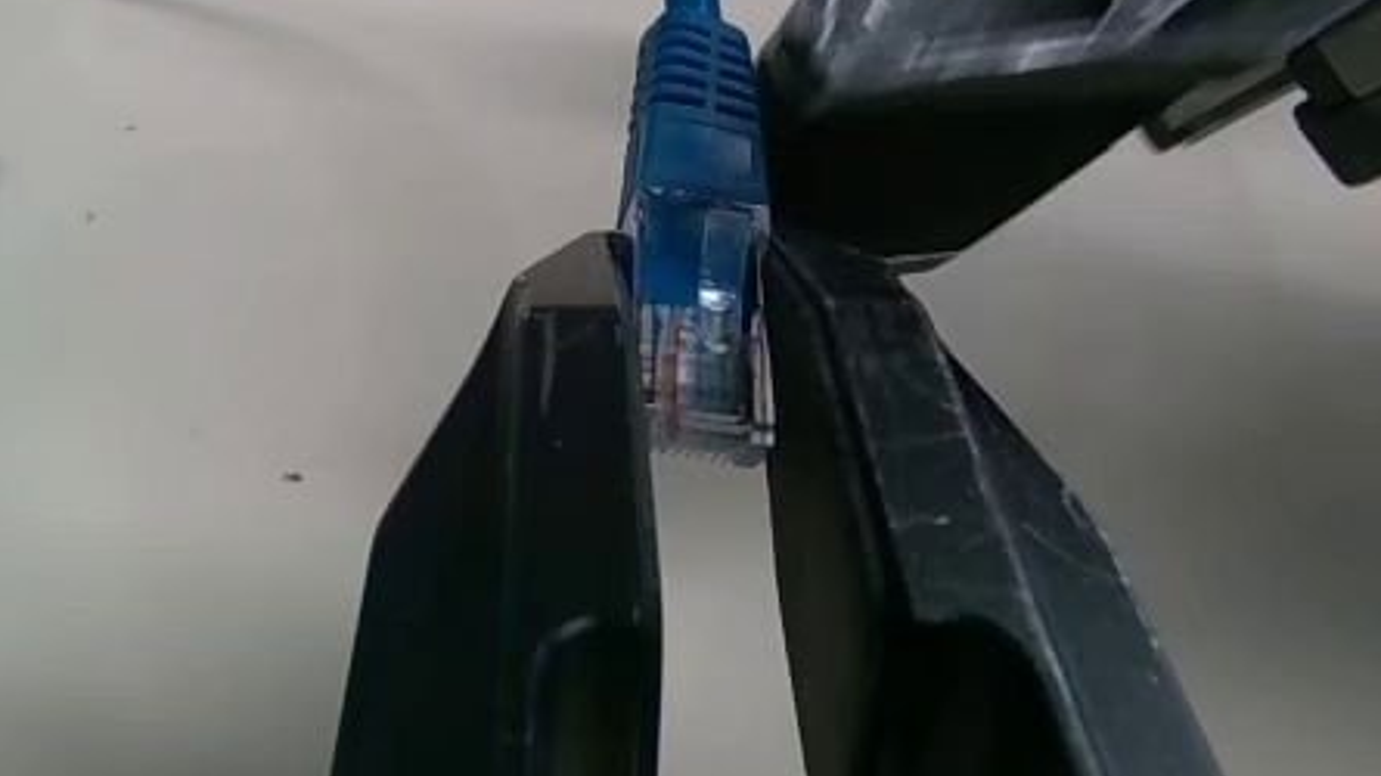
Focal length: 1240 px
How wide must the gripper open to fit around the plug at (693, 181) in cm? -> 1.0
